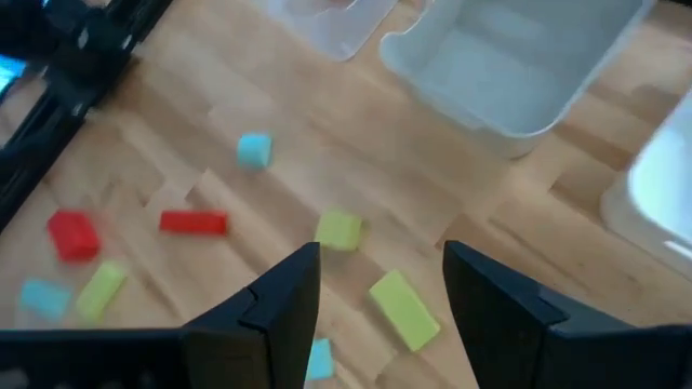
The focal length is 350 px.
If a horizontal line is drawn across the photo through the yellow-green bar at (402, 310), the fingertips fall above it.
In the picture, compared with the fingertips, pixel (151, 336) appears lower.
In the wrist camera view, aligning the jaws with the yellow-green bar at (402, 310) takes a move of 1.2in right and 5.3in down.
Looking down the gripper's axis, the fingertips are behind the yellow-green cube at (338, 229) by 7.0in.
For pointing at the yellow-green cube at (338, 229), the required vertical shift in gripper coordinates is down.
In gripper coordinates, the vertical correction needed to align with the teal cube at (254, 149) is 1.1in down.
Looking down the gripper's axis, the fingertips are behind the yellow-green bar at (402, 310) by 5.5in.
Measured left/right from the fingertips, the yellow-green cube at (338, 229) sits 0.9in left.
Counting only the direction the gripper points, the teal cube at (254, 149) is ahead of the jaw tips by 10.4in.
